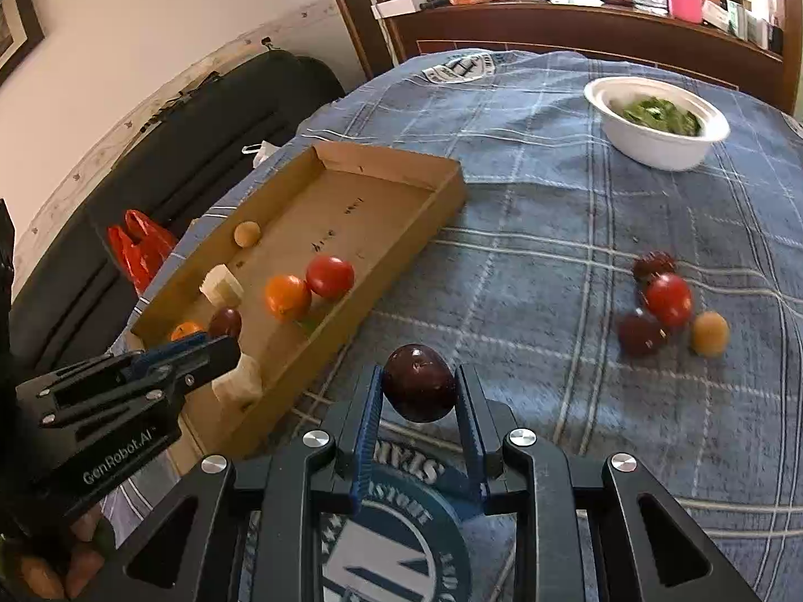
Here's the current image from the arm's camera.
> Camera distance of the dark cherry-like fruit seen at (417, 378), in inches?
4.3 in.
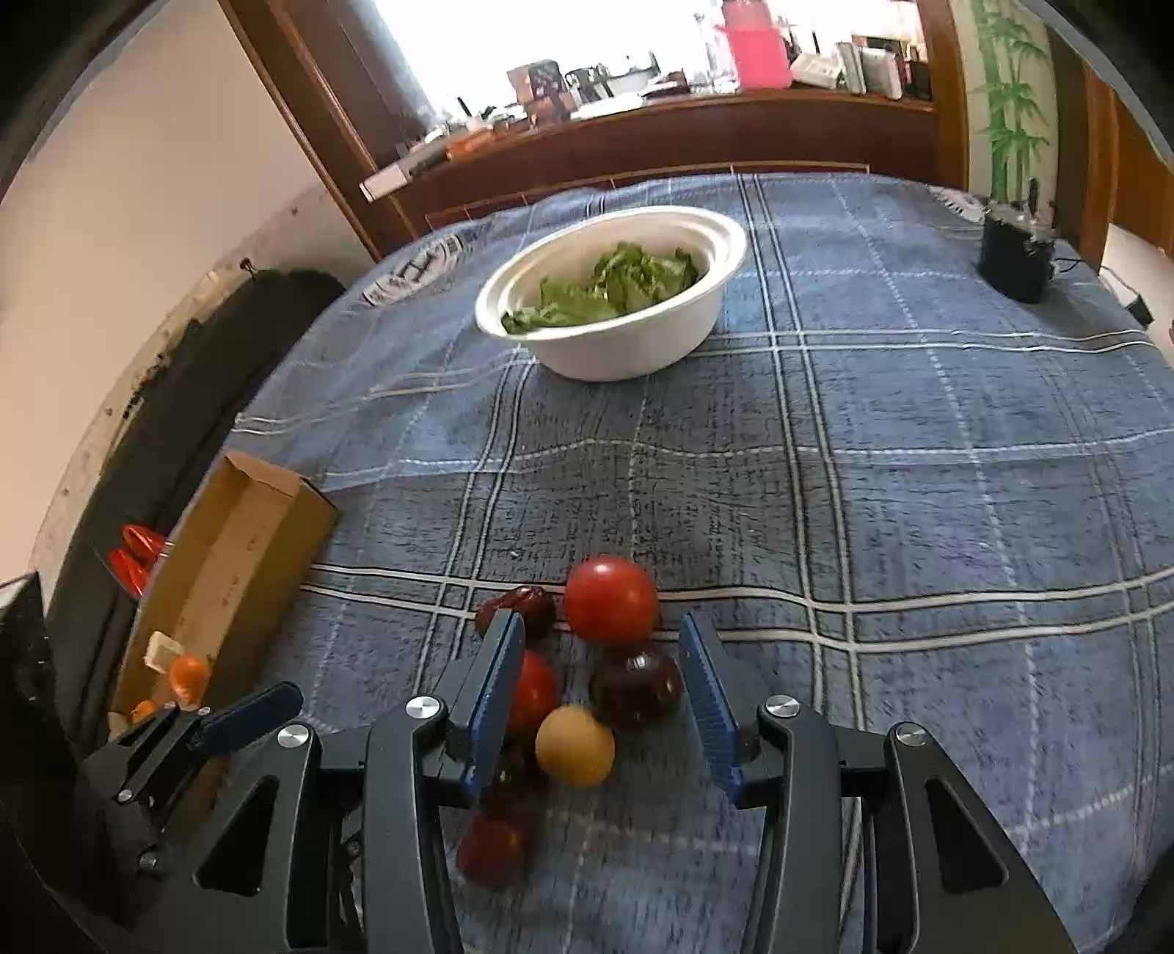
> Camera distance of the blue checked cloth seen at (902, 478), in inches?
6.0 in.
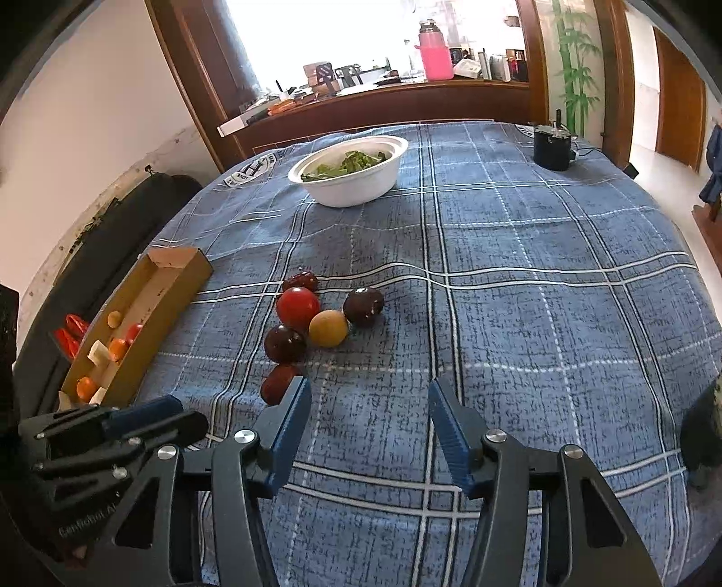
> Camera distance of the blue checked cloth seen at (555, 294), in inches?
6.8 in.
